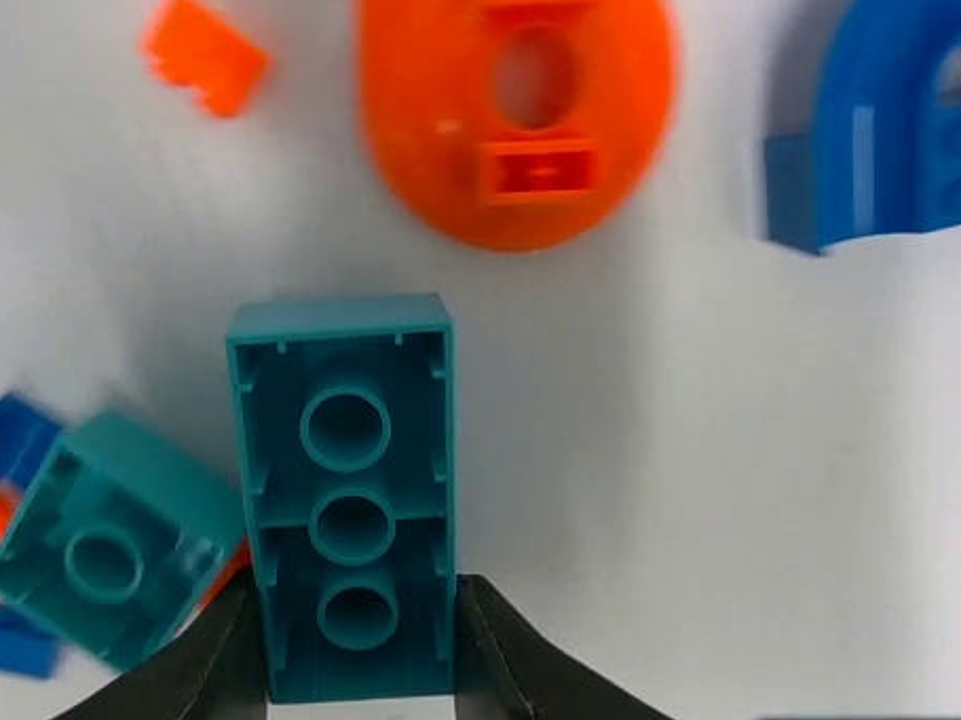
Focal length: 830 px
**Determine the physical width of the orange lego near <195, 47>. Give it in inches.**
~0.4 inches

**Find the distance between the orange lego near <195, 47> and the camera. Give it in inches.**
~4.6 inches

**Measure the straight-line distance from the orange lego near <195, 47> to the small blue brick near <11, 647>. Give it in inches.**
~4.4 inches

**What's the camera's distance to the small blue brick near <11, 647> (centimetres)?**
~15.8 centimetres

